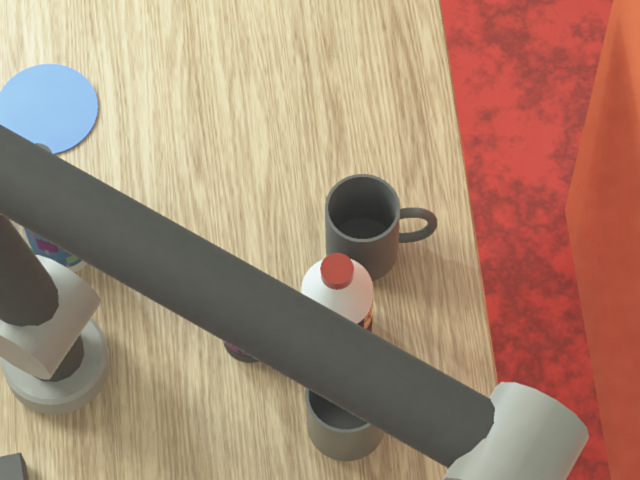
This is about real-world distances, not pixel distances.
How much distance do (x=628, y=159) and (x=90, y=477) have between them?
2.580 ft

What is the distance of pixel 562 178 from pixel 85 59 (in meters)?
0.989

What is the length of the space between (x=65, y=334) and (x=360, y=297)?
0.869 ft

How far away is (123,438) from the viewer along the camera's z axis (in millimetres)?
1887

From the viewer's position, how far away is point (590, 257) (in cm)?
265.0

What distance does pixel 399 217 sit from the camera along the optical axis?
1879mm

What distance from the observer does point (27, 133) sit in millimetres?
2015

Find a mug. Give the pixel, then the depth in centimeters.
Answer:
[368, 218], 197.2 centimeters

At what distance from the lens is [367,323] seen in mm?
1856

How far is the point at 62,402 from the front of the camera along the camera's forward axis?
186.8 cm

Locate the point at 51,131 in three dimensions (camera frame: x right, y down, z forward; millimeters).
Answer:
(-269, -109, 2016)

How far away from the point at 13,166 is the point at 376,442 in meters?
0.530

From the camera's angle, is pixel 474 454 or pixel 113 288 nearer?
pixel 474 454

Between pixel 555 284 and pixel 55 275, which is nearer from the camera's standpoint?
pixel 55 275

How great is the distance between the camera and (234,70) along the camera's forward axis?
204.7 centimetres

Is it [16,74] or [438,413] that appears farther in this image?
[16,74]

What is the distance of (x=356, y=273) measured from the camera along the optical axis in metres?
1.809

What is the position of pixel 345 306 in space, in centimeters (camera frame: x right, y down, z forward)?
(2.3, 6.0, 180.5)
